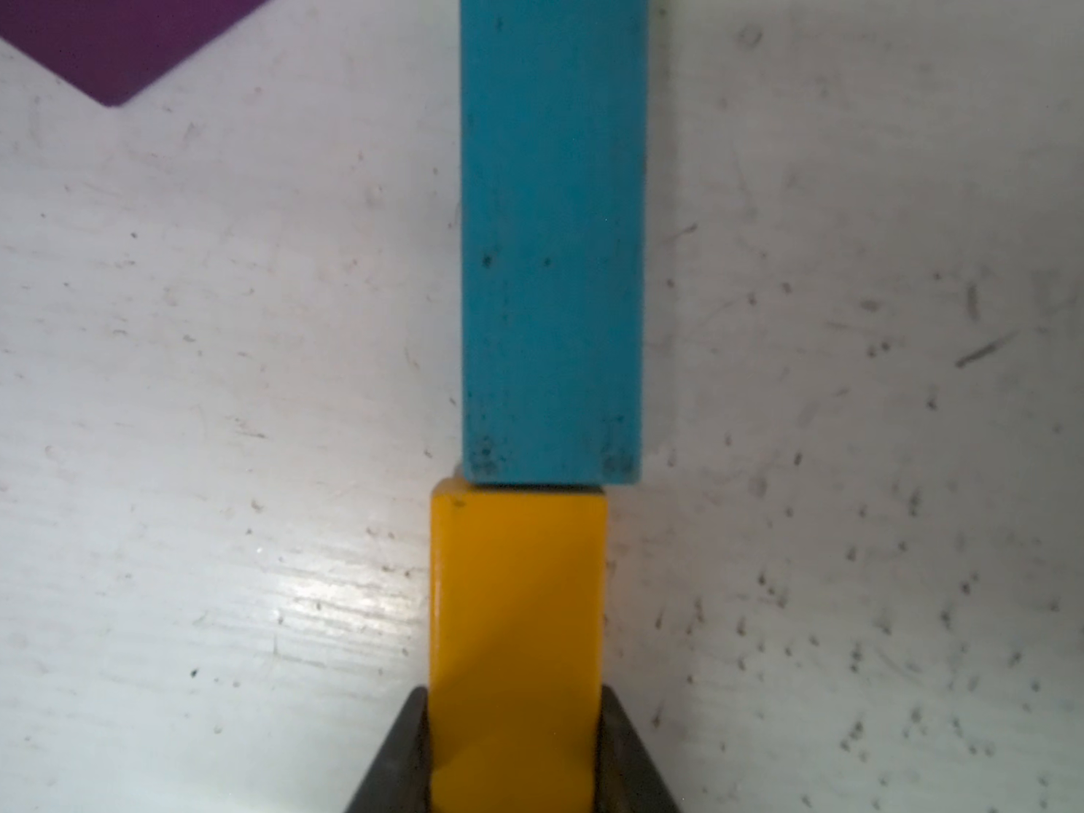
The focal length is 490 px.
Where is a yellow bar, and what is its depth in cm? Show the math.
Position in the image: (516, 592)
Edge pixels: (429, 676), (600, 681)
Apparent span = sqrt((600 - 429)**2 + (681 - 676)**2) = 171 px
Physical span ~ 2.9 cm
Distance from the camera = focal length * physical span / apparent span = 490 * 2.9 / 171 = 8.3 cm
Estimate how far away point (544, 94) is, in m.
0.08
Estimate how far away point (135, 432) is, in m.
0.10
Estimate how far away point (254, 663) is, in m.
0.10
